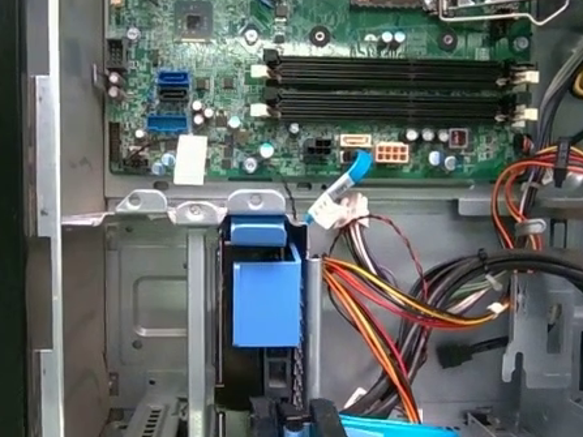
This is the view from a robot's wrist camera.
The camera sees the disk located at (266, 295) at a depth of 6.2 inches.
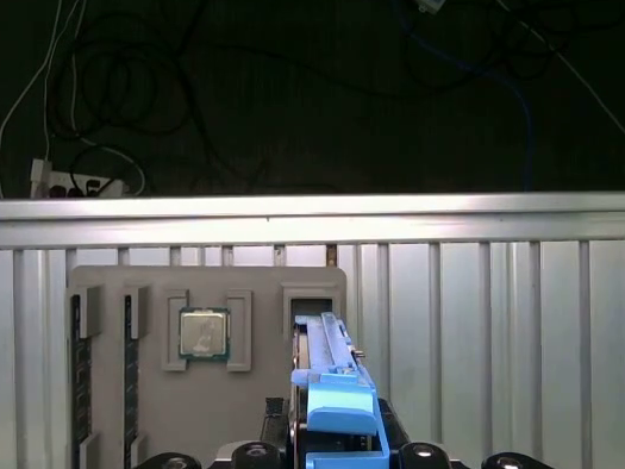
The camera sees pixel (537, 76) at a depth of 48.0 inches.
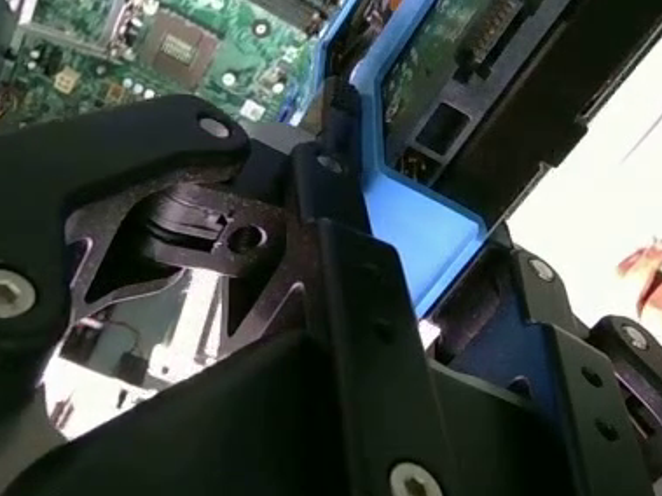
The camera sees the matt black bars located at (25, 224) at a depth of 3.0 inches.
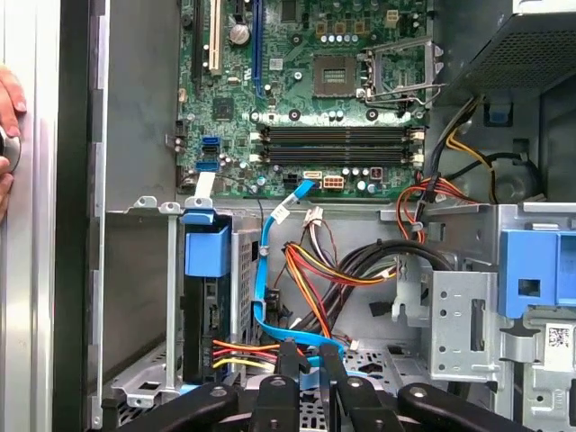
The camera sees pixel (381, 310) at a depth of 14.0 inches.
